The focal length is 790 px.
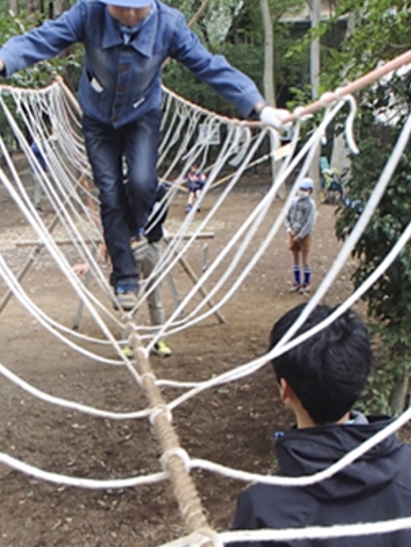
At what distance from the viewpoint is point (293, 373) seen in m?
1.09

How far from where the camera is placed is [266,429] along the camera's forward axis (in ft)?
11.7

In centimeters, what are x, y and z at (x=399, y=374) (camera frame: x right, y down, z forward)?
(77, 41, 319)

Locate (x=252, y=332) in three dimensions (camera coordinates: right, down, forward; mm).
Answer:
(297, 383, 5069)

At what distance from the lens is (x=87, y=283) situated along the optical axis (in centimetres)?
544

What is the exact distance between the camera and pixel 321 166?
1022 centimetres

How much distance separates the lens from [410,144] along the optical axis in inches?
119

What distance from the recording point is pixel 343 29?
14.2 metres

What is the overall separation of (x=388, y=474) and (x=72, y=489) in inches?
87.4

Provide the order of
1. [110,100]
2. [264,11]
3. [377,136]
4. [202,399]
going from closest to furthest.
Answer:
[110,100] → [377,136] → [202,399] → [264,11]

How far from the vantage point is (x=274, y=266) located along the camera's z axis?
737 centimetres

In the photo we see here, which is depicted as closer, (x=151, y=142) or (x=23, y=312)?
(x=151, y=142)

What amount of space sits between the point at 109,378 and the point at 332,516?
338cm

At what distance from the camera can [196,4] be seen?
11.6 meters

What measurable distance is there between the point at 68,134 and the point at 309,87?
1468 mm

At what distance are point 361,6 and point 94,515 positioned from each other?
90.6 inches

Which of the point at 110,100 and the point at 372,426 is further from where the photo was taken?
the point at 110,100

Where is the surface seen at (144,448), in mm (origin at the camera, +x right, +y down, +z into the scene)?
(-269, 781, 3450)

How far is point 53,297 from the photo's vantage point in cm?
640

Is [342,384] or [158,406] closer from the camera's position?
[342,384]

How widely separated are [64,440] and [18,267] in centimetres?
452

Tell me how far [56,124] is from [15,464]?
127 inches

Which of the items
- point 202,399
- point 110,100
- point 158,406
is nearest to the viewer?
point 158,406
